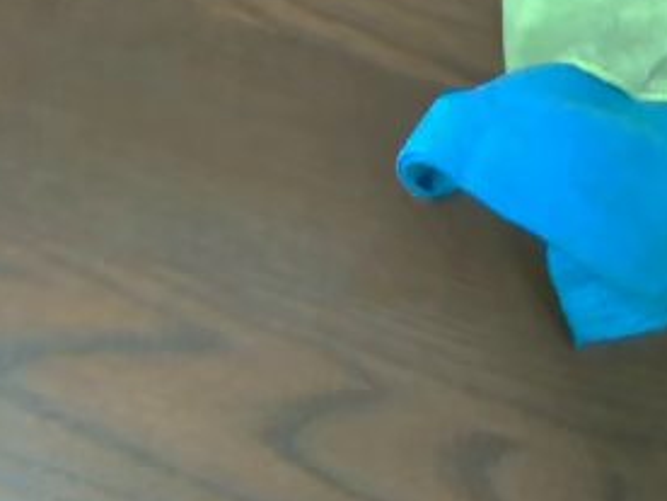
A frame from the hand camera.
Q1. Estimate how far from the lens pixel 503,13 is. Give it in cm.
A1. Approximately 46.7 cm.

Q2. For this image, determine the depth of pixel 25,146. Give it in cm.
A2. Approximately 40.7 cm.

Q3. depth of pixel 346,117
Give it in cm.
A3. Approximately 44.4 cm.

